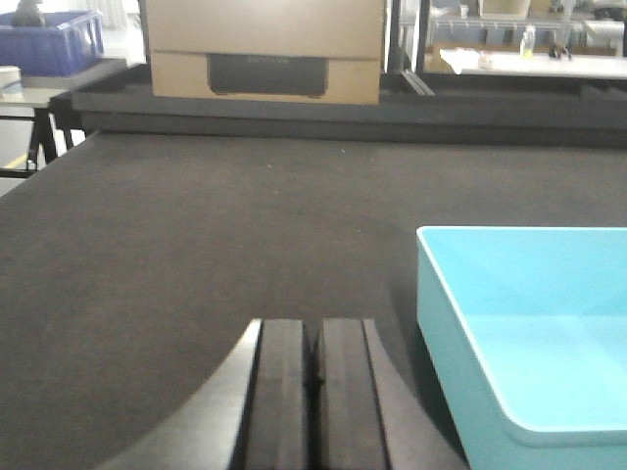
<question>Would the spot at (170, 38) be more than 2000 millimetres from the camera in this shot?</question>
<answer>no</answer>
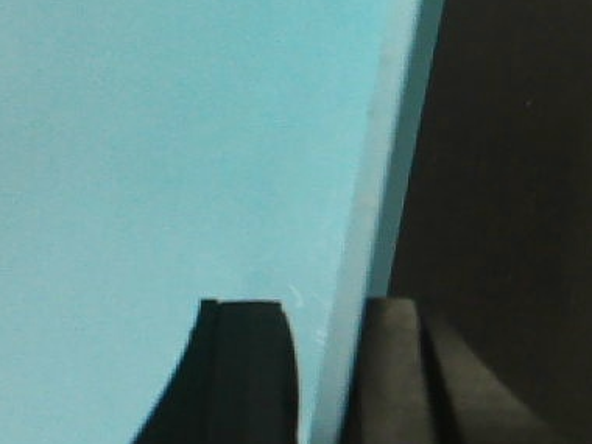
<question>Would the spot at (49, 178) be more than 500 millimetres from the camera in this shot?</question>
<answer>no</answer>
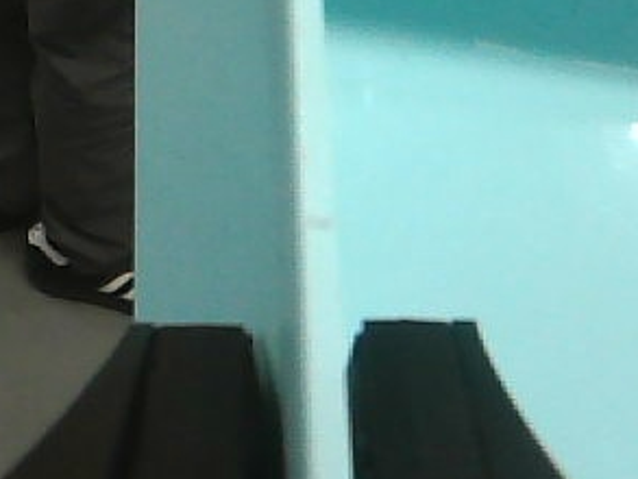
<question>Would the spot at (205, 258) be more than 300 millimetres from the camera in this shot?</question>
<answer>no</answer>
